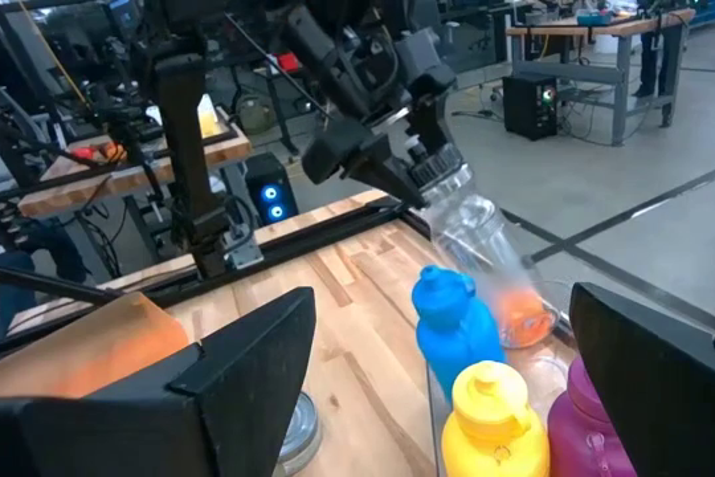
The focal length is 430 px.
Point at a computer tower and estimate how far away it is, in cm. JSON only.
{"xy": [530, 93], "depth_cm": 338.2}
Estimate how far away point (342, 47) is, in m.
0.370
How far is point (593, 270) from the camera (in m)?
2.107
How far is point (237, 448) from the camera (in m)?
0.070
